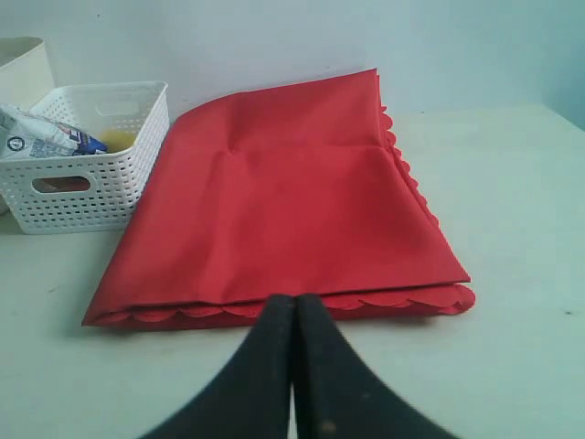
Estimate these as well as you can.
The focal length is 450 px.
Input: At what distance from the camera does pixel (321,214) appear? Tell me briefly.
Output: Looks like 456 mm.
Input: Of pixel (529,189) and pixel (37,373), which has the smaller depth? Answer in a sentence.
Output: Pixel (37,373) is closer to the camera.
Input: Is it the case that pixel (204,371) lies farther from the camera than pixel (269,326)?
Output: yes
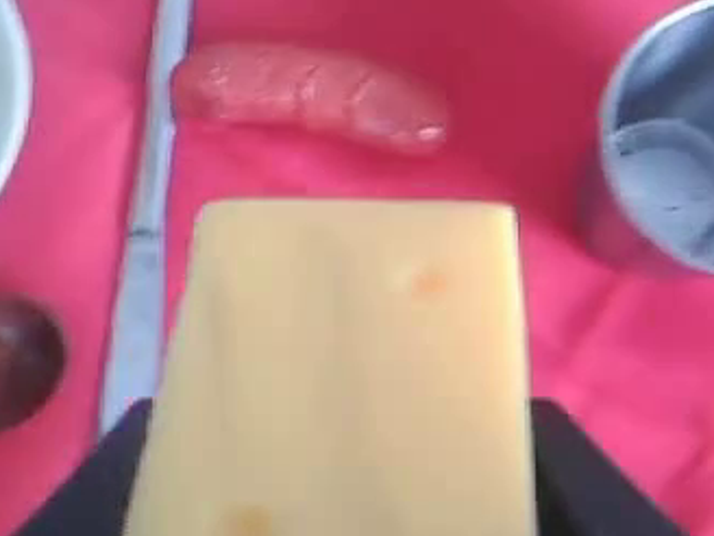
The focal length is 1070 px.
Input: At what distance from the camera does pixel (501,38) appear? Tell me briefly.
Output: Looks like 365 mm.
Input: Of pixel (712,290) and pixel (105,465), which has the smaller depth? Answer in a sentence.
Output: Pixel (105,465) is closer to the camera.
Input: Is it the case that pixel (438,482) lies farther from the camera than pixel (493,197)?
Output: no
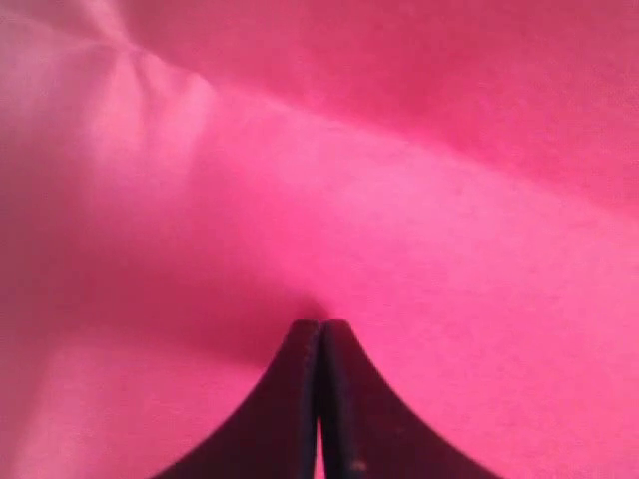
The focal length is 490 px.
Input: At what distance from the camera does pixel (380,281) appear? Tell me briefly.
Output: Looks like 127 mm.
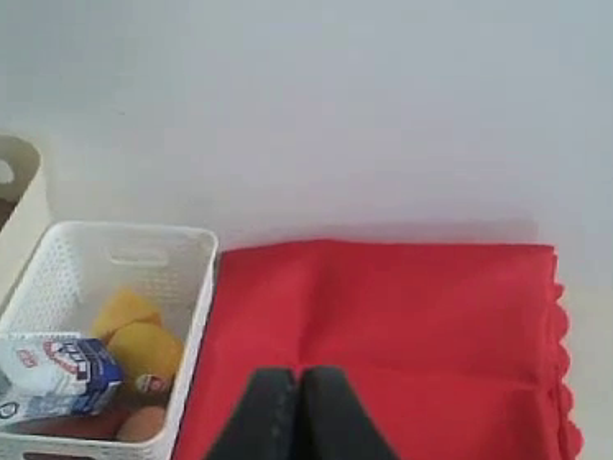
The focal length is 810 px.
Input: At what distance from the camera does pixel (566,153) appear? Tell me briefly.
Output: Looks like 661 mm.
